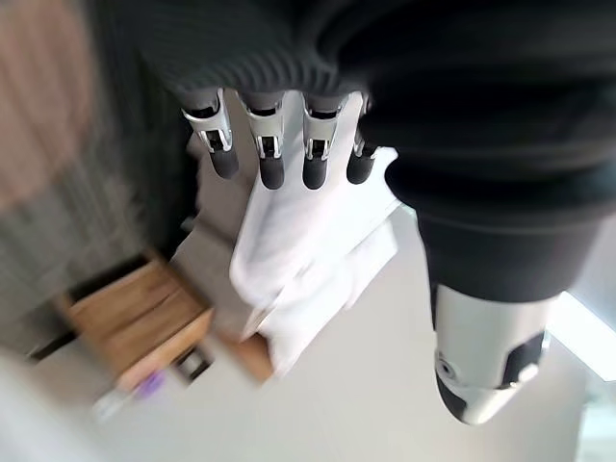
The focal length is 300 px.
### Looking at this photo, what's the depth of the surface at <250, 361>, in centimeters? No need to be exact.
roughly 131 cm

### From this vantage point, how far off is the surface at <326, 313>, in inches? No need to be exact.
roughly 55 in

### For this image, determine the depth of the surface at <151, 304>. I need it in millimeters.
roughly 1085 mm

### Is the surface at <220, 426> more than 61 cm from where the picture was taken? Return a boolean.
true

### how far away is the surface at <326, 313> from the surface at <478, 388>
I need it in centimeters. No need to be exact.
roughly 129 cm

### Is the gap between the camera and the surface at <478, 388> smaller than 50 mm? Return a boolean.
false

